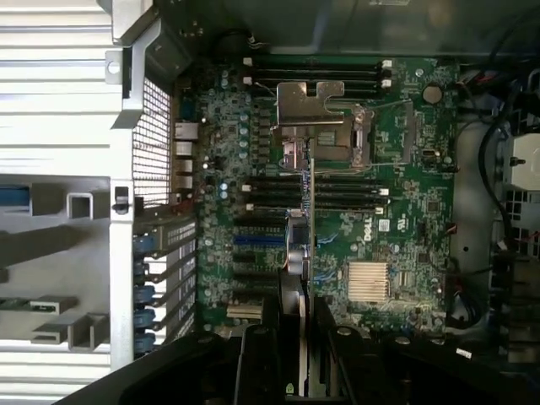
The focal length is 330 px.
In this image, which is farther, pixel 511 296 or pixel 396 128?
pixel 396 128

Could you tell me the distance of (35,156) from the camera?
0.410 metres

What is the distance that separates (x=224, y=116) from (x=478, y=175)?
294mm

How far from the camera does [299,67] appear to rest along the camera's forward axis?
362 millimetres

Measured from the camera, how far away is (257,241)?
0.373 metres

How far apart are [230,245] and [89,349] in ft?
0.652

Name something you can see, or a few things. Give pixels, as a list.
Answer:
- gpu (310,211)

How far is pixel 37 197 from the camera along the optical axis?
0.369 meters

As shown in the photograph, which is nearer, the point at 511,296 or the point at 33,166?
the point at 511,296

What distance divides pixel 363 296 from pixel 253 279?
123mm

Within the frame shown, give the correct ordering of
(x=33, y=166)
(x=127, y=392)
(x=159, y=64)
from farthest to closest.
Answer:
(x=33, y=166) > (x=159, y=64) > (x=127, y=392)

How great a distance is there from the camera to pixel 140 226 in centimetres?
26.7

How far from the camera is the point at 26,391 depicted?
16.53 inches

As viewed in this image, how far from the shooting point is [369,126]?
0.354 metres

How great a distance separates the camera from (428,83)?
1.169ft

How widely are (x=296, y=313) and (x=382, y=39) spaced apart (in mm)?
300

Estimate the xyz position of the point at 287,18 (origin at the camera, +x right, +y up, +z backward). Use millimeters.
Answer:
(16, 167, -293)

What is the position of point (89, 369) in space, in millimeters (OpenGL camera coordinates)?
(-227, -205, -413)
